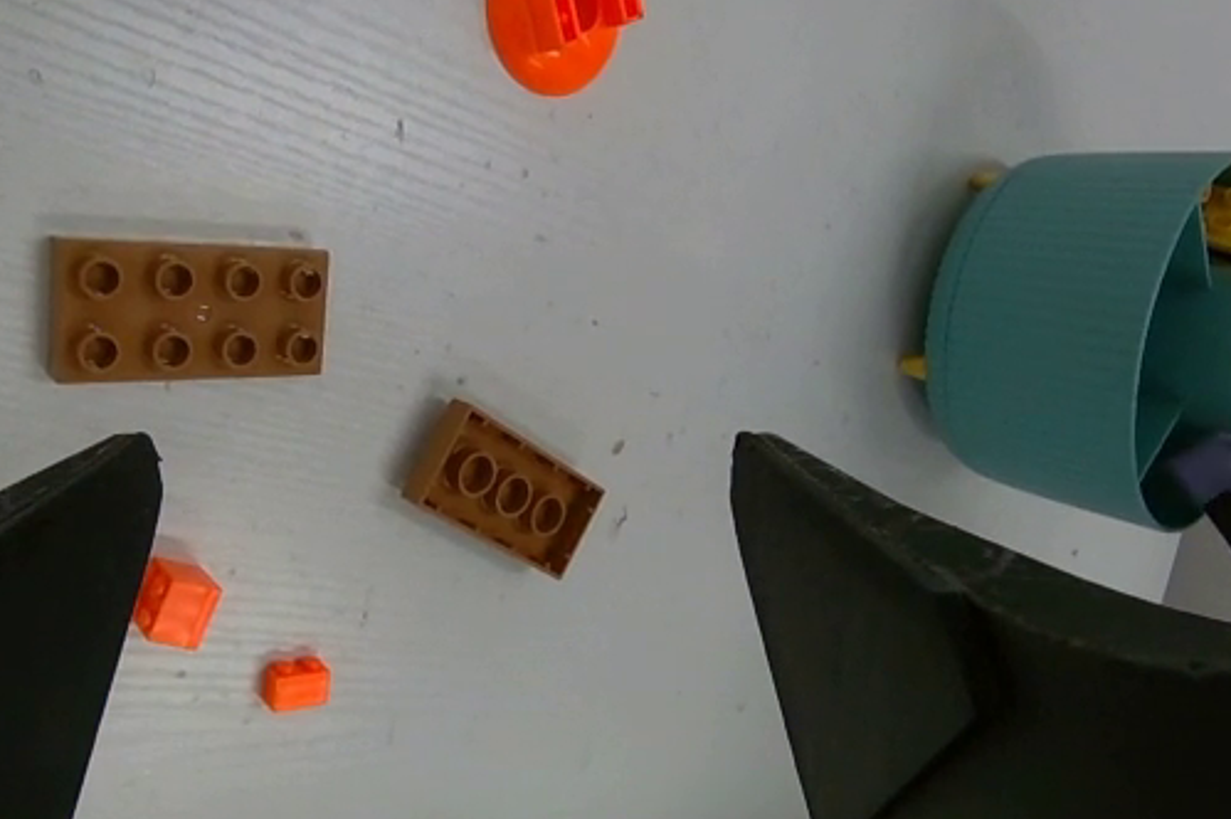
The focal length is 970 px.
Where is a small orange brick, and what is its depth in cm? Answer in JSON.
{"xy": [176, 608], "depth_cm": 22.5}
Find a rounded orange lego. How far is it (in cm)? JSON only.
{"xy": [558, 1], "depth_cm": 25.7}
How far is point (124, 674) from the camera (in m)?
0.235
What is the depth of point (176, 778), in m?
0.248
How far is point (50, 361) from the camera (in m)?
0.209
